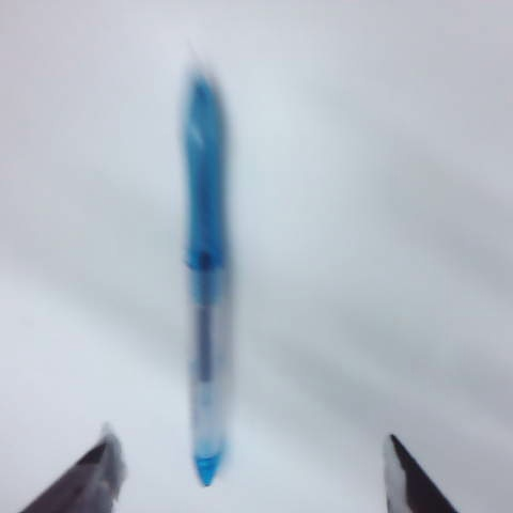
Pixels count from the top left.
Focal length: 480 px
Relative to my gripper, is the pen at 203,123 on the left or the right? Format: JSON
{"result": "left"}
Determine the axial distance between the fingertips and the pen at 203,123. (in millimetres) Roughly is fine. Format: JSON
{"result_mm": 76}
